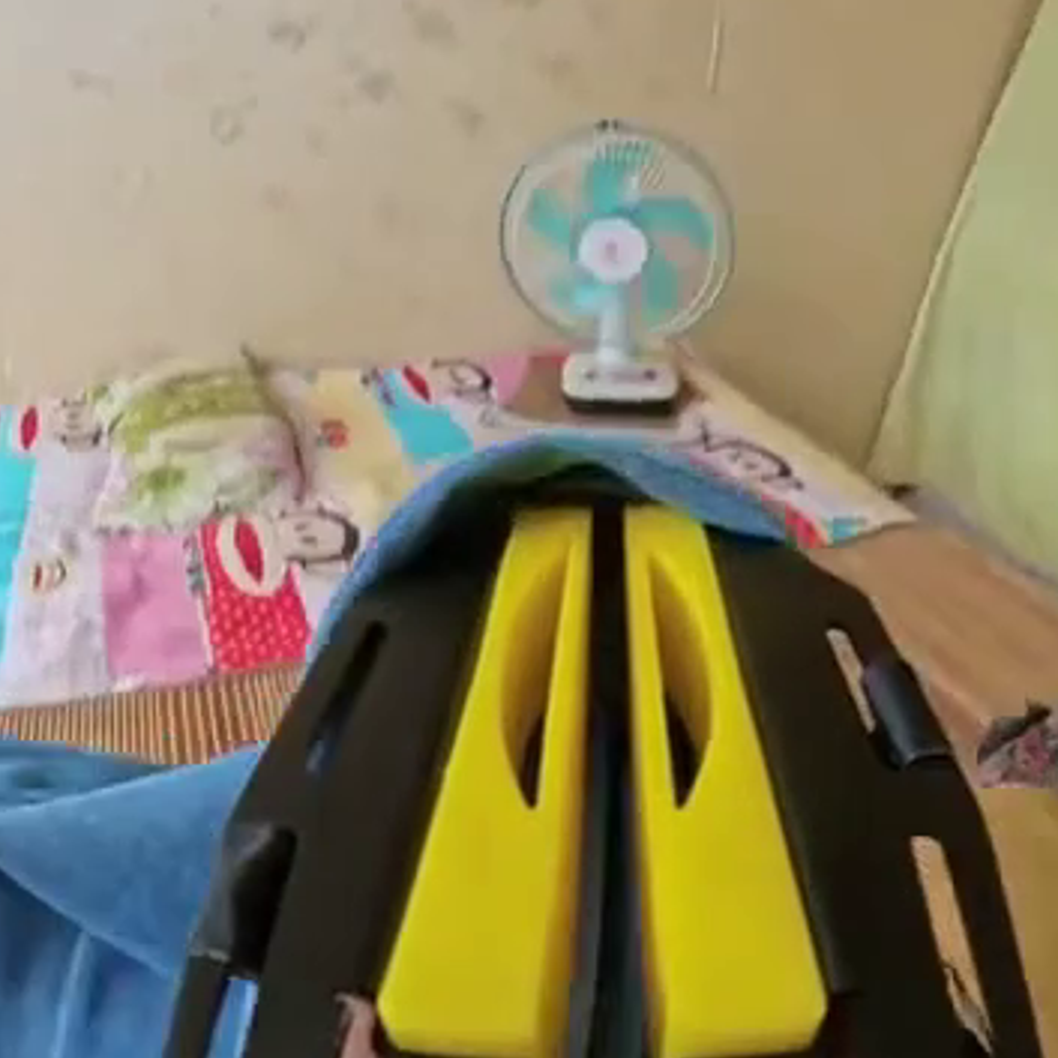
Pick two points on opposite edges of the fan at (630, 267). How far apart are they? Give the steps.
Actual size ≈ 27.0 cm
Edge pixels: (535, 310), (729, 223)
Size in the image = √((729 − 535)² + (310 − 223)²) = 213 px
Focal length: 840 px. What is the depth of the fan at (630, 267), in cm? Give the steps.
Distance from the camera = focal length × actual size ÷ size in the image = 840 × 27.0 ÷ 213 = 106.5 cm
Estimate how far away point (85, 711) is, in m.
0.56
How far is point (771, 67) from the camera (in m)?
1.18
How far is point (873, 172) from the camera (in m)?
1.32
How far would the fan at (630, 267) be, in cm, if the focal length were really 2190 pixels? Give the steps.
Distance from the camera = focal length × actual size ÷ size in the image = 2190 × 27.0 ÷ 213 = 277.6 cm
